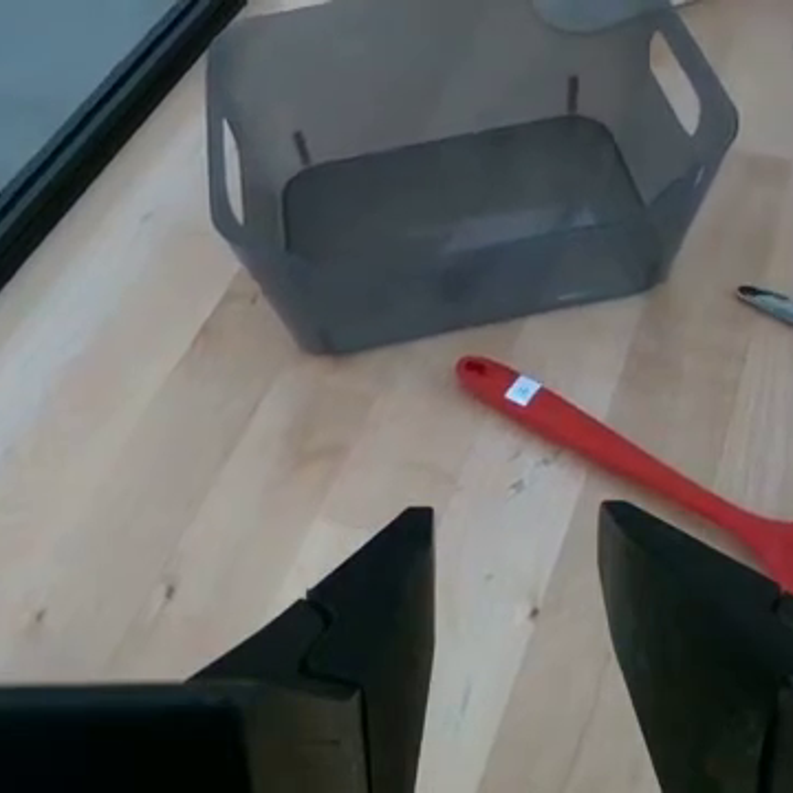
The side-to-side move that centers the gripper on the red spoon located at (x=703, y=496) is eight centimetres right.
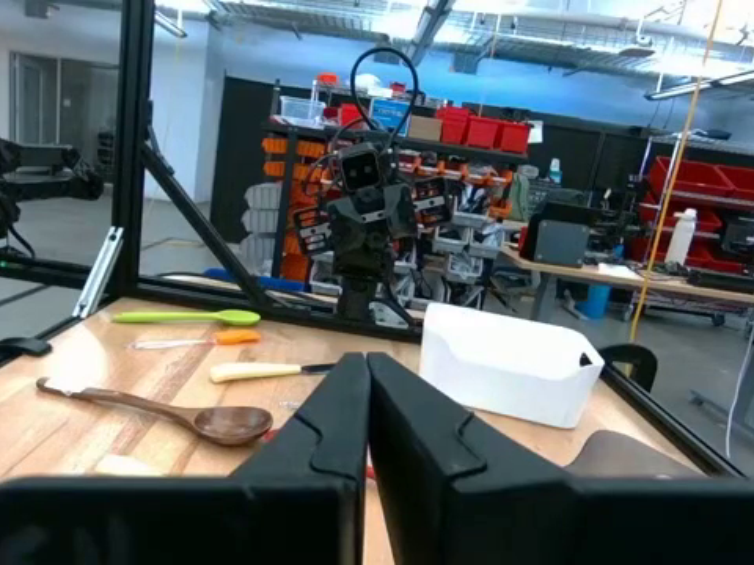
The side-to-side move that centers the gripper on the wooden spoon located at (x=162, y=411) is fifteen centimetres left.
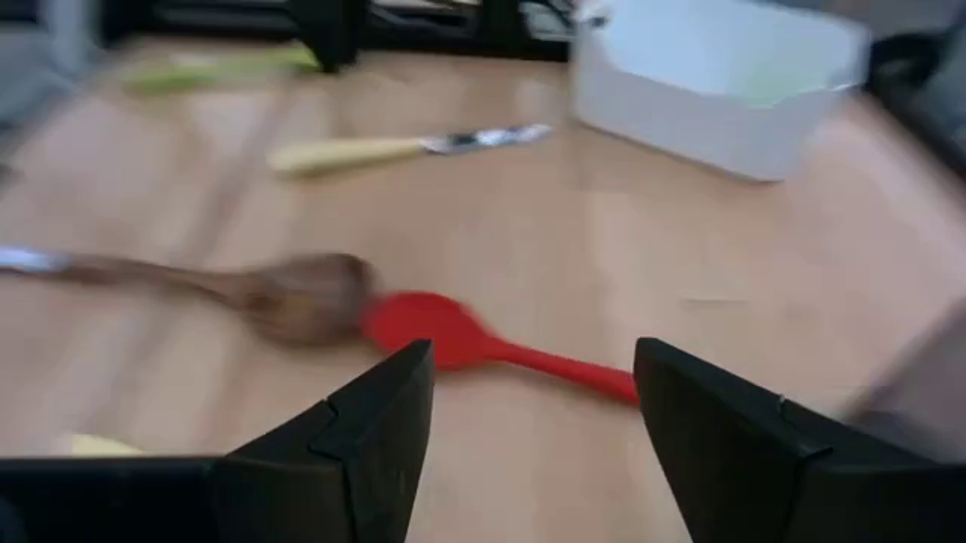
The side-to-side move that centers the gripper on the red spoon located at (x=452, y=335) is three centimetres left.
